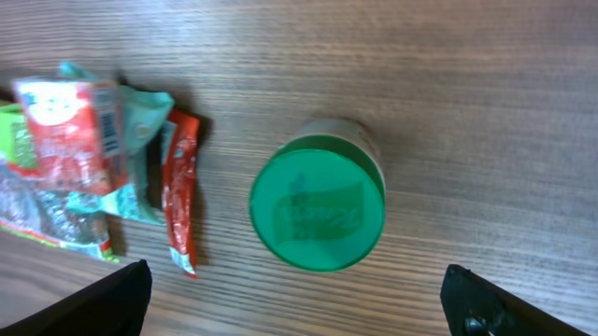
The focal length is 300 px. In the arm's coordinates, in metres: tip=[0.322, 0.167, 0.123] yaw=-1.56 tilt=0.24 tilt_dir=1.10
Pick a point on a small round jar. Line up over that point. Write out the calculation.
Small round jar: at (318, 207)
Going straight down, the gripper lands at: (319, 207)
Offset right in the picture ≈ 0.000 m
Offset up in the picture ≈ 0.000 m
Picture right, in the arm's axes = (cos(yaw), sin(yaw)) = (cos(-1.56), sin(-1.56)) = (0.011, -1.000)
Picture up, in the arm's axes = (-sin(yaw), cos(yaw)) = (1.000, 0.011)
Move = offset right × picture right + offset up × picture up = 0.000 × (0.011, -1.000) + 0.000 × (1.000, 0.011) = (0.000, 0.000) m
Target = tip + move = (0.322, 0.167) + (0.000, 0.000) = (0.322, 0.167) m
Length of the move = √(0.000² + 0.000²) = 0.000 m
Already lined up (within 0.02 m)? 0.000 < 0.02, so yes
